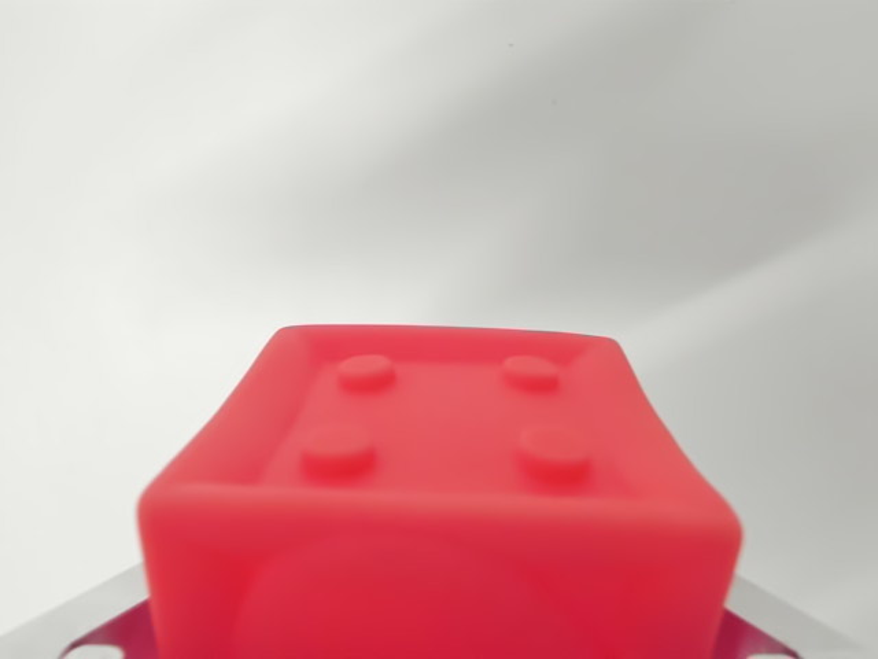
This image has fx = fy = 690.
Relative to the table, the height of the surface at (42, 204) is 0.000 m.
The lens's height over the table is 0.214 m.
